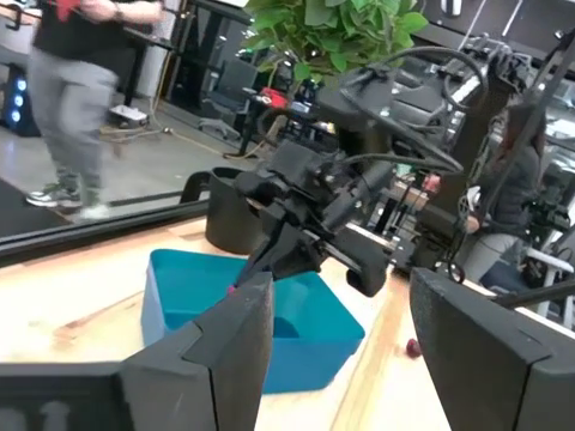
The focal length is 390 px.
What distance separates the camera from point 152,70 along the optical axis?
433.6 cm

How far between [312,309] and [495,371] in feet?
1.247

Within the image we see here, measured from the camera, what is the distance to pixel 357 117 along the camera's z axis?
334 mm

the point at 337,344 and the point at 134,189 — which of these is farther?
the point at 134,189

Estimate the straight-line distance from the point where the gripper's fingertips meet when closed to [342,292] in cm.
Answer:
49.9

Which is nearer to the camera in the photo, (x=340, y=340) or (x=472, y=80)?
(x=340, y=340)

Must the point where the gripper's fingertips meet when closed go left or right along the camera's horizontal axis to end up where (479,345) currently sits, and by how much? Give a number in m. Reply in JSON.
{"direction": "right", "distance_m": 0.020}

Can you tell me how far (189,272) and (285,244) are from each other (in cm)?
10.0

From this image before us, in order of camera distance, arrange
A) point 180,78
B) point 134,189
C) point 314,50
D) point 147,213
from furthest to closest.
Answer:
point 180,78, point 134,189, point 147,213, point 314,50

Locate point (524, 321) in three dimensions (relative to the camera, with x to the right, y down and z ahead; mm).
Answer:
(45, 20, 70)

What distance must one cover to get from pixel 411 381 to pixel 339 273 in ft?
0.800

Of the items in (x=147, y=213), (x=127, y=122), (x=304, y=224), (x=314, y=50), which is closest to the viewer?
(x=304, y=224)

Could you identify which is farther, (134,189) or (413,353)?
(134,189)

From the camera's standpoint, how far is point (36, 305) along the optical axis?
0.343 metres

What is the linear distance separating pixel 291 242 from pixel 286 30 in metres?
0.256

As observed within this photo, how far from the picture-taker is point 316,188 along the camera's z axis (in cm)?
34.0

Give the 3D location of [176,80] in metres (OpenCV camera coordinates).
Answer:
(-1.370, -1.670, 4.877)

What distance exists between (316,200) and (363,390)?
0.208 m

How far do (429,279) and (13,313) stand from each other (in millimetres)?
356

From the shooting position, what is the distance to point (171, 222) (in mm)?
594

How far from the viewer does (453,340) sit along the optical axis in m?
0.079

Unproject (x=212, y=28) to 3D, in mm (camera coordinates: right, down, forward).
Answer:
(-874, -2196, 4589)

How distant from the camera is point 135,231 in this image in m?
0.528

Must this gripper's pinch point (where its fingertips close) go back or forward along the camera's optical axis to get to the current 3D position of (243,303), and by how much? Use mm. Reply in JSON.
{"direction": "back", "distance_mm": 26}

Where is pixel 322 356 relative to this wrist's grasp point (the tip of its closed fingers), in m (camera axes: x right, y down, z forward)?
(0.016, 0.104, 0.231)

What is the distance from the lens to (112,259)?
45.1 centimetres

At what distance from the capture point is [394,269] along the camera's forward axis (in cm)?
75.8
